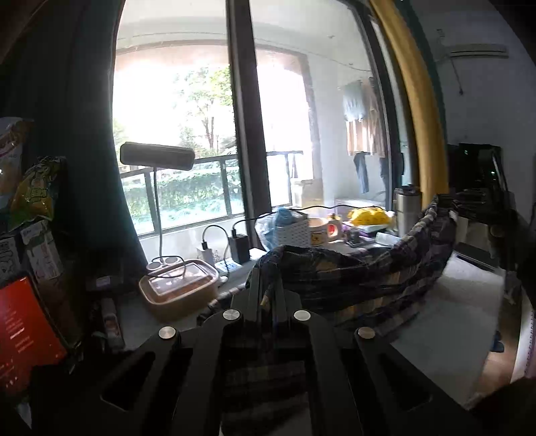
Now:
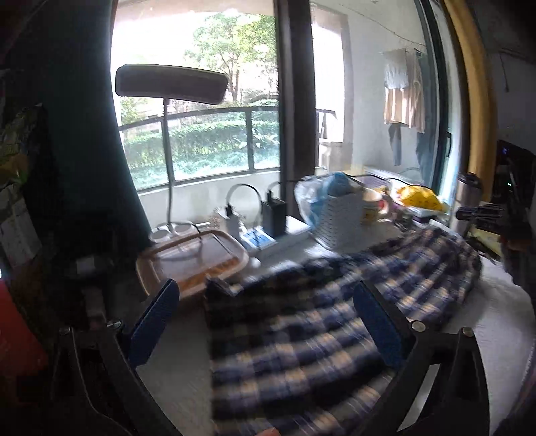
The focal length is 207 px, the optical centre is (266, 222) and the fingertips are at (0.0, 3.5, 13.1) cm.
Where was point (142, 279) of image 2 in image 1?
[143, 292]
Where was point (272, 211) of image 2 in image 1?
[236, 243]
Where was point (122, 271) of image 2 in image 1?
[128, 290]
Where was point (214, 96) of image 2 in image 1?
[188, 163]
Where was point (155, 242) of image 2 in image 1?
[151, 270]
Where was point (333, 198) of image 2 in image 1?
[280, 228]
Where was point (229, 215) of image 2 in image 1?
[205, 249]
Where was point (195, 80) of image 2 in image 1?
[174, 154]
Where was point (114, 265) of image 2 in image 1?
[123, 283]
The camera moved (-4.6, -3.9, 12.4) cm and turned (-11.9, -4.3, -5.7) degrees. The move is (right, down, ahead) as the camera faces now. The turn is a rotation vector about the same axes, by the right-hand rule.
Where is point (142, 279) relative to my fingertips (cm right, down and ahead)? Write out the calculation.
Match in image 1: (143, 292)
Lens distortion: too large to triangulate
Estimated depth ≈ 23.8 cm
Right of the camera ≈ -17.0 cm
Down from the camera ≈ 7.8 cm
Offset = (right, down, depth) − fingertips = (-17.0, 7.8, 23.8) − (0.0, 3.5, 13.1) = (-17.0, 4.3, 10.7) cm
Would closing now pinch that exact spot? no
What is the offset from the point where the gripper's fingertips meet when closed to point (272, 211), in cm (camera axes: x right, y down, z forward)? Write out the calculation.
Match in image 1: (236, 243)
Lens distortion: small
Corrected for the turn = (236, 243) rotated by (11.9, 4.3, 5.7) degrees = (252, 198)
Disparity in x = 252 − 272 = -20 px
Pixels from centre = 252 − 266 = -14 px
Depth = (focal length × move right − pixels from centre × move ahead) / disparity = (207 × (-4.6) − (-14) × 12.4) / (-20) = (-952.2 − (-173.6)) / (-20) = -778.6 / (-20) = 38.9 cm
Right of the camera = (x − centre x) × depth / focal length = (272 − 266) × 38.9 / 207 = 1.1 cm
Down from the camera = (y − centre y) × depth / focal length = (211 − 222) × 38.9 / 207 = -2.1 cm
Offset = (right, down, depth) − fingertips = (1.1, -2.1, 38.9) − (0.0, 3.5, 13.1) = (1.1, -5.6, 25.8) cm
Would closing now pinch that exact spot? no
